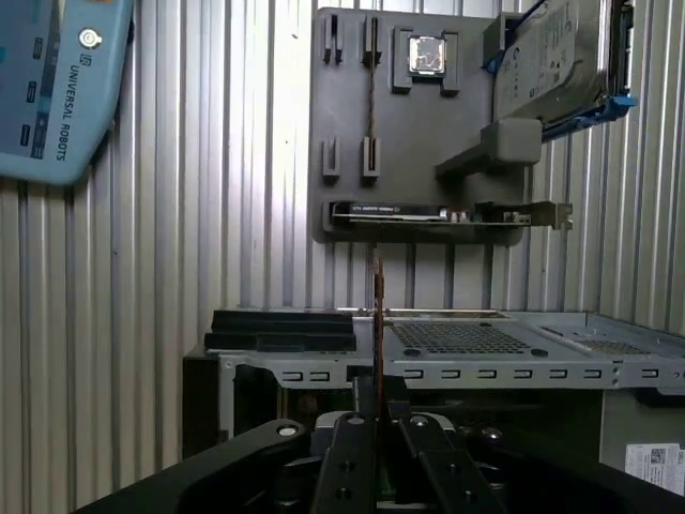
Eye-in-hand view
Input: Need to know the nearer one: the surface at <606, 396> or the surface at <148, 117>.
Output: surface at <606, 396>
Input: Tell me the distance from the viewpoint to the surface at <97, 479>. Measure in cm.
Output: 40.3
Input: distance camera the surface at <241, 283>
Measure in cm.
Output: 39.8
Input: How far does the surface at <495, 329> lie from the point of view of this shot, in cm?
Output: 33.4
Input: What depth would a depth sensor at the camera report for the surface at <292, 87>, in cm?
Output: 39.3
